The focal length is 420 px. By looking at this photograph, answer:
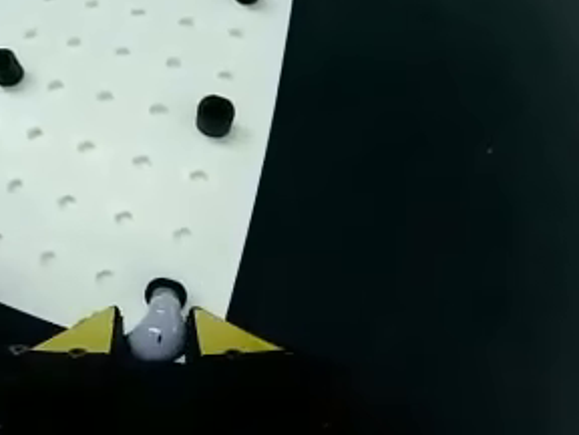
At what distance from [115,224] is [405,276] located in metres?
0.108

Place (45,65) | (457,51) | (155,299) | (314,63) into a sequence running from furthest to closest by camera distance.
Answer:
(457,51), (314,63), (45,65), (155,299)

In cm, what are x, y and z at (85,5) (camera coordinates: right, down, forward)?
(-7.8, -8.5, 13.9)

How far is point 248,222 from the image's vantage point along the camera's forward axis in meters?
0.141

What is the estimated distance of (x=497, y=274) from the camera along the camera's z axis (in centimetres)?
17.4

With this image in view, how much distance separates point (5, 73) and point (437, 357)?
196 mm

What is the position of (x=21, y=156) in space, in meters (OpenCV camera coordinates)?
(-0.091, -0.019, 0.123)

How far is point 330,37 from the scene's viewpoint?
0.569 feet

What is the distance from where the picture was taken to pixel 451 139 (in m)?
0.179

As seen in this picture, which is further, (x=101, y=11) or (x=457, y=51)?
(x=457, y=51)

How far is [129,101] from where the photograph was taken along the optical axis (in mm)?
137

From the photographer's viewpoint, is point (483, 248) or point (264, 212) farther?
point (483, 248)

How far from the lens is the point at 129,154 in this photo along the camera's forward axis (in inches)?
5.26

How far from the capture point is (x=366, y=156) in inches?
6.53

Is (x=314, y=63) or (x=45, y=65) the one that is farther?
(x=314, y=63)

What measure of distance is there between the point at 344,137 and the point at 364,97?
0.022m

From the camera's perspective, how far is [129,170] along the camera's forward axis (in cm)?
13.3

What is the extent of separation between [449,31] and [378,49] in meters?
0.051

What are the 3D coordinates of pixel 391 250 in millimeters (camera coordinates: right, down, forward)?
(40, 13, 161)

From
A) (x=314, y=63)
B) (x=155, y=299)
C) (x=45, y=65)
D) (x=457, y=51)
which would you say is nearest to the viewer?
(x=155, y=299)

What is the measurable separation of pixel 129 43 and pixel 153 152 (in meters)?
0.046

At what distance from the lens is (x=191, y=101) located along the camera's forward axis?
0.143 metres

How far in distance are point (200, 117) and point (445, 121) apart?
0.112m
